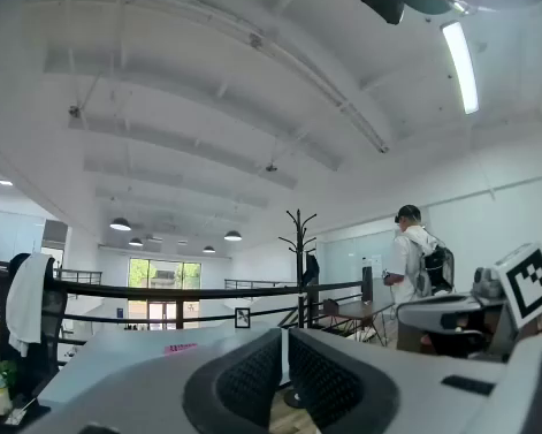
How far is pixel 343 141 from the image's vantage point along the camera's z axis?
318.1 centimetres

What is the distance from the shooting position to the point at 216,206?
576.8 centimetres

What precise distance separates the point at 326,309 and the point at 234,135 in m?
3.374

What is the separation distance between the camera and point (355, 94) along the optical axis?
6.910ft

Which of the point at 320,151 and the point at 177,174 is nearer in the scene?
the point at 320,151

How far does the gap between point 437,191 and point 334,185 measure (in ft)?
7.056

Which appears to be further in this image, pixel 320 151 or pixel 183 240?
pixel 183 240

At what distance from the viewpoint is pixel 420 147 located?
2388 mm

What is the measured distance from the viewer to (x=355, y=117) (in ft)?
7.589

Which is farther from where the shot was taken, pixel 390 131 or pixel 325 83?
pixel 390 131

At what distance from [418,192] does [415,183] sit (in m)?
0.174

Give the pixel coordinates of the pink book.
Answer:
[178,347]

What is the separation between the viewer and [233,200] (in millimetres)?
5398

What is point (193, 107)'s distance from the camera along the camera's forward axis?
8.602 feet

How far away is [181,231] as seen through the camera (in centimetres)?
660.9

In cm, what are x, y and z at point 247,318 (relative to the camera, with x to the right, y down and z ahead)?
(-17.5, 72.6, 111.5)

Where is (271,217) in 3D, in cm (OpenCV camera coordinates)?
(-0.2, -0.4, 556.9)

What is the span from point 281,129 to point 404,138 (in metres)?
2.329
